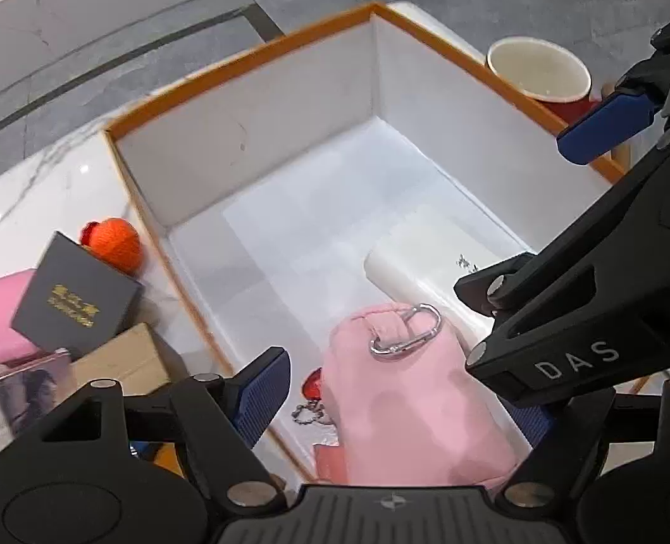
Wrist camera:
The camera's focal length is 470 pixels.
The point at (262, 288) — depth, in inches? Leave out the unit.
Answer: 12
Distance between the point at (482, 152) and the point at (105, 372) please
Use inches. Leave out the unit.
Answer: 10
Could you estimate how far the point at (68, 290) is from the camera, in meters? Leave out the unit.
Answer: 0.26
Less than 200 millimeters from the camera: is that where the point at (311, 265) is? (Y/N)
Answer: N.
